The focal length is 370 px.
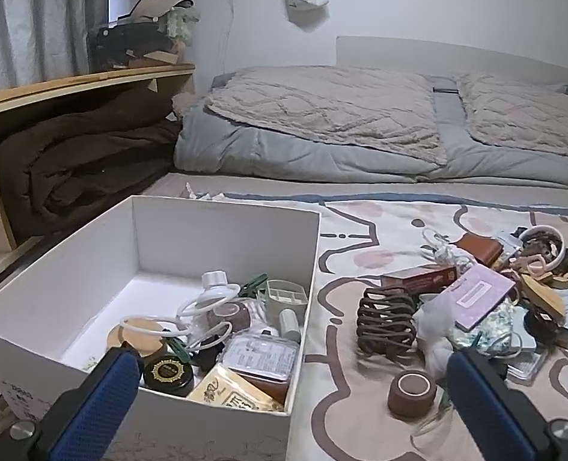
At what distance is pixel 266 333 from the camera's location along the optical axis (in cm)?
39.1

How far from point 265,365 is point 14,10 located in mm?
1123

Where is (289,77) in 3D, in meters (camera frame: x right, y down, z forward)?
(0.016, -0.486, 1.102)

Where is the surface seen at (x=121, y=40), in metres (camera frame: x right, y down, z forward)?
(-0.580, -0.685, 1.108)

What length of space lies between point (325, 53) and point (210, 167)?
664 mm

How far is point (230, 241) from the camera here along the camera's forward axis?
0.478 m

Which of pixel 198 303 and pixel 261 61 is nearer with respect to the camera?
pixel 198 303

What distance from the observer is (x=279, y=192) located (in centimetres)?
88.2

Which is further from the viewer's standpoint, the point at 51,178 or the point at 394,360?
the point at 51,178

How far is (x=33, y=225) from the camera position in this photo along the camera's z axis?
531 millimetres

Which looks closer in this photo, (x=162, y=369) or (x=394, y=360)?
(x=162, y=369)

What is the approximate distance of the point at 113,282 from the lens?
44.8 cm

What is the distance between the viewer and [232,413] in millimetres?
178

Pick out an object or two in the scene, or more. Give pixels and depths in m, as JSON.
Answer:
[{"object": "white box", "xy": [64, 308], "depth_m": 0.342}, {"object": "brown tape roll", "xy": [412, 394], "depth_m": 0.287}, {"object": "black round tin", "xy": [167, 371], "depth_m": 0.316}]

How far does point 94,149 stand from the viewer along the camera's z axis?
645mm

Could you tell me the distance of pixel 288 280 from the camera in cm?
48.0

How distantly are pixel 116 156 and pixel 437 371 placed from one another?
71.7cm

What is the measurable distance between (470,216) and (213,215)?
0.481 m
